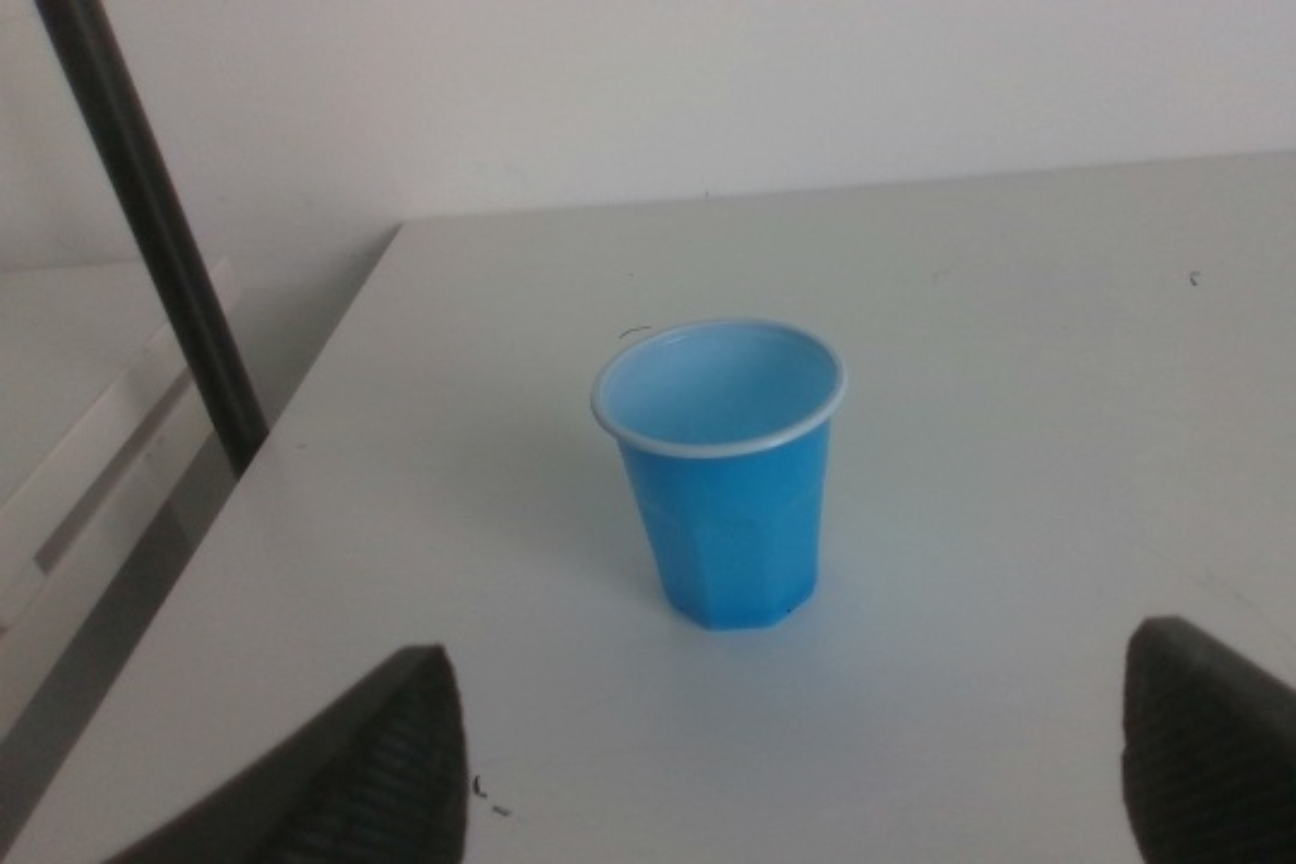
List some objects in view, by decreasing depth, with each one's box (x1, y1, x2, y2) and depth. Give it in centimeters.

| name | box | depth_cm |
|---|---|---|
| black metal pole | [36, 0, 266, 475] | 36.0 |
| blue paper cup | [593, 319, 845, 629] | 35.0 |

